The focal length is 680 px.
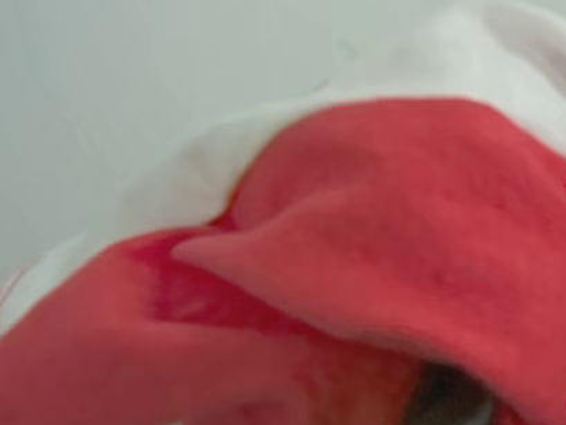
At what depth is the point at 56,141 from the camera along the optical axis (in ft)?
2.136

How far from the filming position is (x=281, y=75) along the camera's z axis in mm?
689

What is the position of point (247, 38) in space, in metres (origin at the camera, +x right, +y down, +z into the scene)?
(-0.028, -0.157, 0.661)

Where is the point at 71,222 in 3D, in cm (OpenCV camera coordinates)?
(-18.0, 1.1, 69.0)

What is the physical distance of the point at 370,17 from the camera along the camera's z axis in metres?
0.690

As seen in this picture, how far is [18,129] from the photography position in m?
0.635

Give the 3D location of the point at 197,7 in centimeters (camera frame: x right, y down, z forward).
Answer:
(-6.7, -17.3, 63.3)

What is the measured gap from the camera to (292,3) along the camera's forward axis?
658 millimetres

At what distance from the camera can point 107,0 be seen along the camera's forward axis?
0.607 m

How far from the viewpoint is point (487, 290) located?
0.078 m

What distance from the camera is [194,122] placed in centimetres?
68.2

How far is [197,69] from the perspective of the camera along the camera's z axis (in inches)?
25.98
